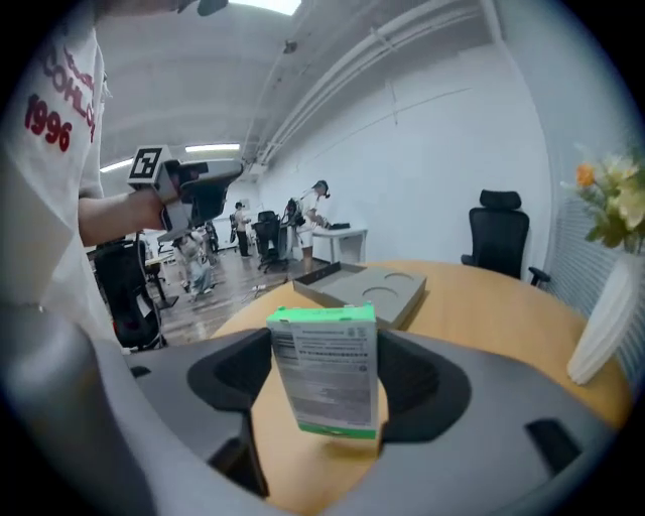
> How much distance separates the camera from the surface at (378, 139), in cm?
Around 149.5 centimetres
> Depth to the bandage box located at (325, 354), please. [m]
Around 0.078 metres
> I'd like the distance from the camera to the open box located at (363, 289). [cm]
Around 34.7 centimetres
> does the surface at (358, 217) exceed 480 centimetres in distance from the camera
Nope
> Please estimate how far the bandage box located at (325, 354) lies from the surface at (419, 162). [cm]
Around 176.2 centimetres
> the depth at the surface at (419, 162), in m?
Around 1.215 metres
